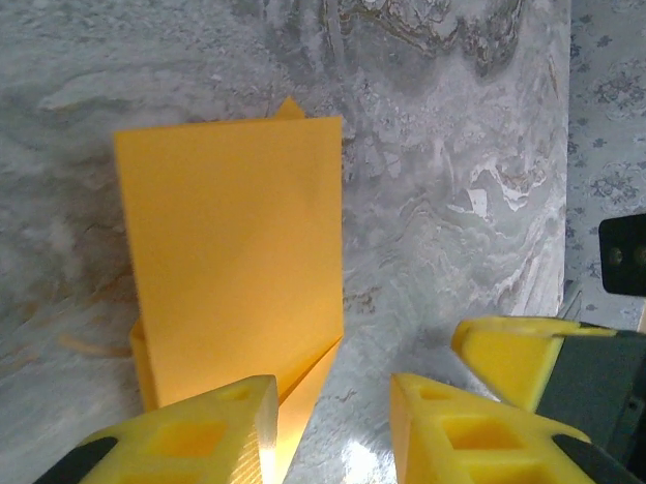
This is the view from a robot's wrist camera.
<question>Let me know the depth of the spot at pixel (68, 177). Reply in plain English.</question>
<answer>From where the picture was taken, the spot at pixel (68, 177) is about 10.6 cm away.</answer>
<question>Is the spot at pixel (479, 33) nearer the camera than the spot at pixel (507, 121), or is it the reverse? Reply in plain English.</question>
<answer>Comparing the spot at pixel (479, 33) with the spot at pixel (507, 121), the nearer to the camera is the spot at pixel (479, 33).</answer>
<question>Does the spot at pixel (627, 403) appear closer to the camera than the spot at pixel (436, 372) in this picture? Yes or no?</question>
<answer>yes</answer>
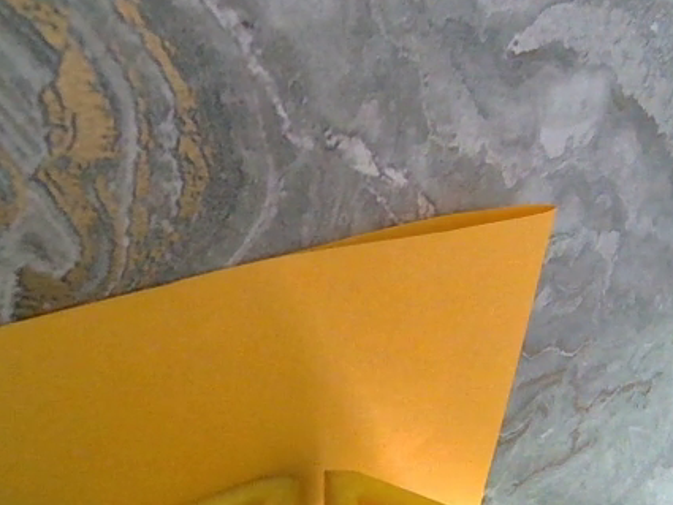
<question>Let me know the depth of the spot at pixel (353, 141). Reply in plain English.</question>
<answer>From where the picture was taken, the spot at pixel (353, 141) is about 7.9 cm away.</answer>
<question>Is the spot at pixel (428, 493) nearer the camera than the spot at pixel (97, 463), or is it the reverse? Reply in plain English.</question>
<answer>Comparing the spot at pixel (428, 493) with the spot at pixel (97, 463), the nearer to the camera is the spot at pixel (97, 463).</answer>
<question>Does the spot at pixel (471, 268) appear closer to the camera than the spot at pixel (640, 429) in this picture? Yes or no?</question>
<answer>yes</answer>
